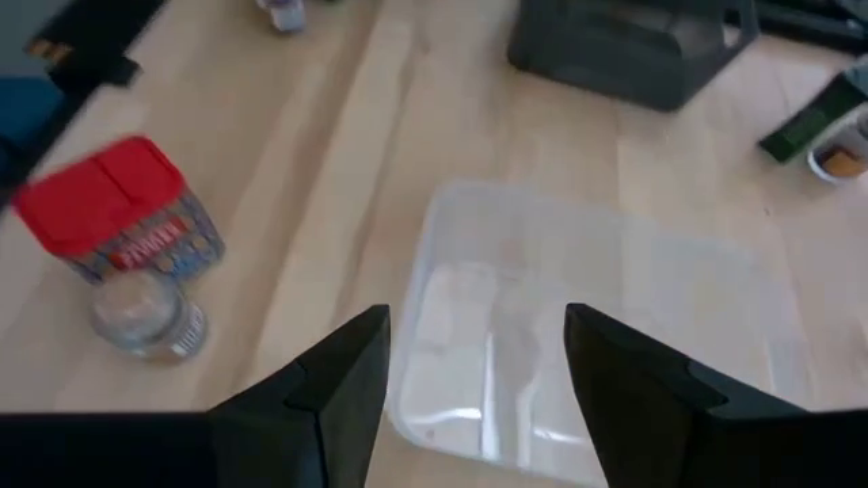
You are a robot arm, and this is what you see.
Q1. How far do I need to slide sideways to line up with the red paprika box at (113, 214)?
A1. Left by 0.164 metres

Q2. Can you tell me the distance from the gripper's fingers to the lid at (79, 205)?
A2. 0.207 metres

